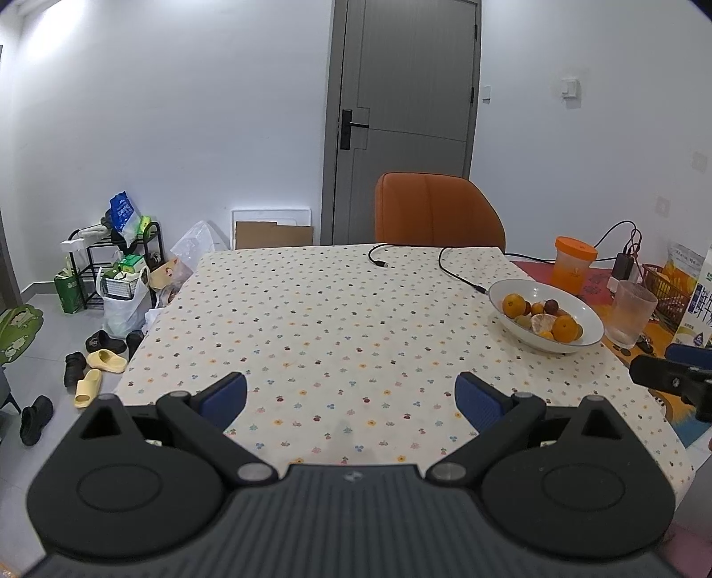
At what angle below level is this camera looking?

Roughly 27°.

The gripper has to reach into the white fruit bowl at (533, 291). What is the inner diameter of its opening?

Roughly 7 inches.

